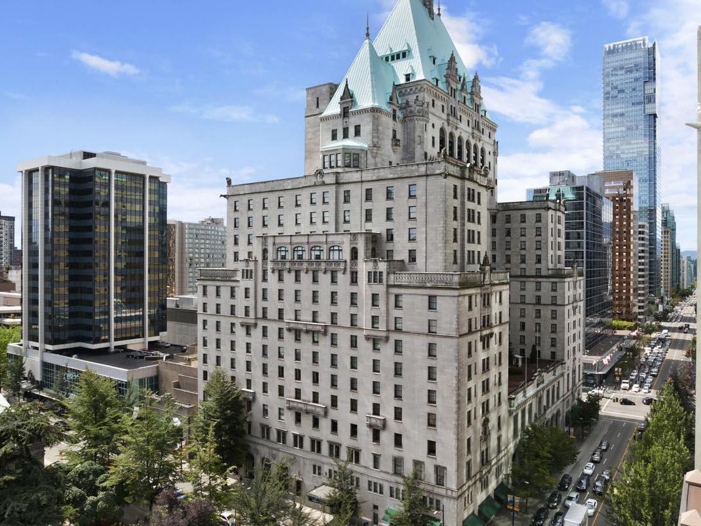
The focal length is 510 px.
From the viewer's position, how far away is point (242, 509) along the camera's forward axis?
2077 inches

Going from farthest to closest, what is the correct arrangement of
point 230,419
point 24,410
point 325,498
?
point 230,419 → point 325,498 → point 24,410

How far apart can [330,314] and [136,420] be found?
27.3 metres

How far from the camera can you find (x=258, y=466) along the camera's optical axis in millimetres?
74007

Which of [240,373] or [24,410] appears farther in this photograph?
[240,373]

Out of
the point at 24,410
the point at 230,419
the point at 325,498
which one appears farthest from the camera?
the point at 230,419

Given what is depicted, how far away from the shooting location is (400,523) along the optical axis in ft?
179

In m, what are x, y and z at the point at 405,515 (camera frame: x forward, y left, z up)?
(54.54, -6.14, -27.34)

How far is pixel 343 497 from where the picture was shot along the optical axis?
60530mm

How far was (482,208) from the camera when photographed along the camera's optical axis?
73.0 meters

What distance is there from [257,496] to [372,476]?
16.8m

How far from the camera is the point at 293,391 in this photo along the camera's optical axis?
73183mm

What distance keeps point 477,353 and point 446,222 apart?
17.1 metres

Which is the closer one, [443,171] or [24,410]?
[24,410]

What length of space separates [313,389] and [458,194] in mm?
33311

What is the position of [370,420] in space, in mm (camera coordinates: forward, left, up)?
(63761, -2758, -19758)

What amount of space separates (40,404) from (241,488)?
25174 millimetres

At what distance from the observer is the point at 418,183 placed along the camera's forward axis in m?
65.9

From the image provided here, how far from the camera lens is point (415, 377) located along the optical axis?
61.0m

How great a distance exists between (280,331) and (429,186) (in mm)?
30277

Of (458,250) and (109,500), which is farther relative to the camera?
(458,250)

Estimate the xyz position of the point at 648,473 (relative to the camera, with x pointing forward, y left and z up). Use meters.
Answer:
(47.70, -29.87, -21.08)

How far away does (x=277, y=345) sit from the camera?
7542 cm
